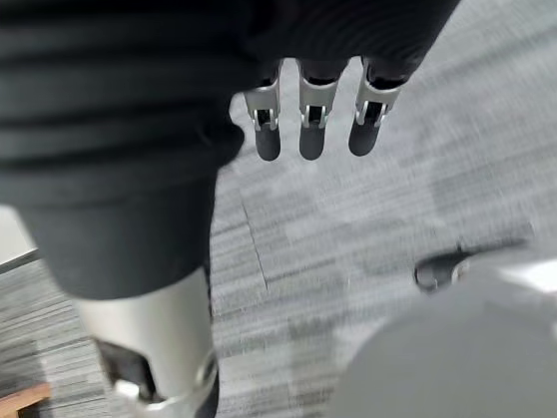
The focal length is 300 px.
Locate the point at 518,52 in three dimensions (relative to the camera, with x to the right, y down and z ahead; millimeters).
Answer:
(451, -295, 567)

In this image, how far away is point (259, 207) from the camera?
0.689 meters

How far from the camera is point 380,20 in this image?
0.205 ft

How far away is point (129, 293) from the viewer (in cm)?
6.3

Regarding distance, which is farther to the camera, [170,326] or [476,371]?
[476,371]

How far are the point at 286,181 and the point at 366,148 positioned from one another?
0.499m

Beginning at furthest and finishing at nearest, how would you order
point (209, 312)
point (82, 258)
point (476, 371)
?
point (476, 371) > point (209, 312) > point (82, 258)

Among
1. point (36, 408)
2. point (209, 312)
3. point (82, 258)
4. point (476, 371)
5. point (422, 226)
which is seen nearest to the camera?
point (82, 258)

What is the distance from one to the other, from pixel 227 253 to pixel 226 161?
65.7 centimetres

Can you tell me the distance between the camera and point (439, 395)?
159 millimetres

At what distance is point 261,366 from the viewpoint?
25.46 inches

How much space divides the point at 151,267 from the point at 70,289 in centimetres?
1.9

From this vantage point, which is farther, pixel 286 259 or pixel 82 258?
pixel 286 259

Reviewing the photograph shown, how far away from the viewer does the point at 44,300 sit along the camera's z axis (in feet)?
2.870

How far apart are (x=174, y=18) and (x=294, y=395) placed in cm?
71.1

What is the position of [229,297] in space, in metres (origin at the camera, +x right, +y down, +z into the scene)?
(-0.113, 0.204, 0.686)

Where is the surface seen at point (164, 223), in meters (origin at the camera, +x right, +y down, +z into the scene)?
(-0.023, 0.003, 0.060)

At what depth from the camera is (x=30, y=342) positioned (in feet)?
2.856

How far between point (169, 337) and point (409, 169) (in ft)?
1.994

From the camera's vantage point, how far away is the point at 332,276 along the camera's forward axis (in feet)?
2.027

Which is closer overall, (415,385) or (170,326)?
(170,326)

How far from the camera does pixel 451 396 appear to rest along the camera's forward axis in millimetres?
156
